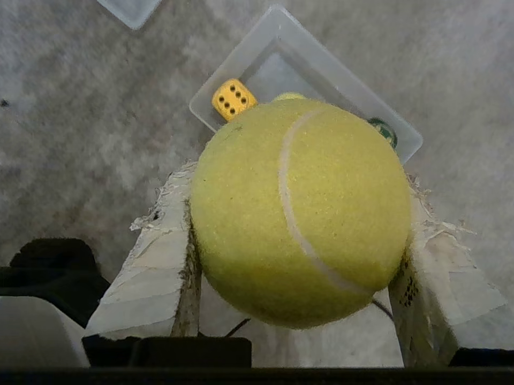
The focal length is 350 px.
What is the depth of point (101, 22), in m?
0.53
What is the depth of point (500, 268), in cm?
54.1
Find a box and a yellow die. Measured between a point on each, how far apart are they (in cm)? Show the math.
Box: pixel (323, 70), depth ≈ 49.6 cm
Yellow die: pixel (234, 100), depth ≈ 47.5 cm
Gap in the image plane ≈ 13.6 cm
Depth gap = 49.6 − 47.5 = 2.1 cm
Straight-line distance = √(gap in the image plane² + depth gap²) = √(13.6² + 2.1²) = 13.8 cm
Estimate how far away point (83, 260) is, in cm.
51.2
